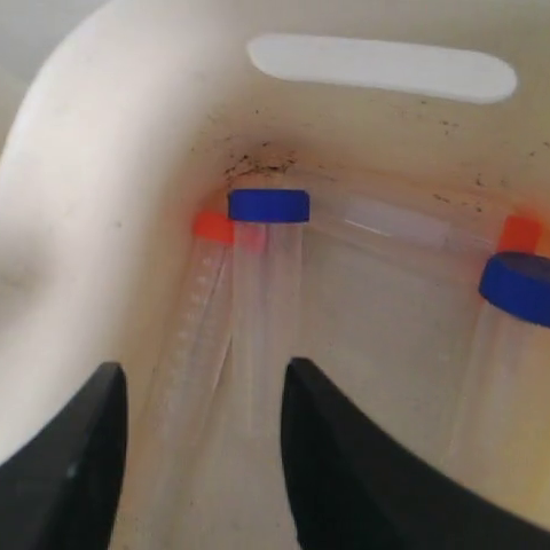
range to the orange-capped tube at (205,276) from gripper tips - 15.9 centimetres
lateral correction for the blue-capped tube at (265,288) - right
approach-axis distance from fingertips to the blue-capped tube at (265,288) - 14.2 centimetres
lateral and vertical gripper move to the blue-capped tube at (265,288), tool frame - right by 3.0 centimetres / down by 3.8 centimetres
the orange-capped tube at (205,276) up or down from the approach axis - down
